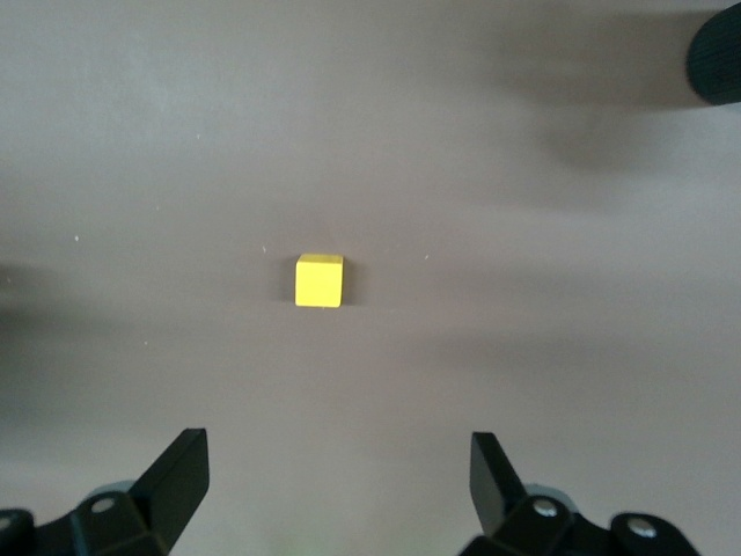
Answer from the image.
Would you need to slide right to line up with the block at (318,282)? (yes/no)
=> No.
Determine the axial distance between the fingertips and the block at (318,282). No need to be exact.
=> The block at (318,282): 0.32 m.
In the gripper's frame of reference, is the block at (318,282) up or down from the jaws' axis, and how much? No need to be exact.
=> Jog 0.02 m up.
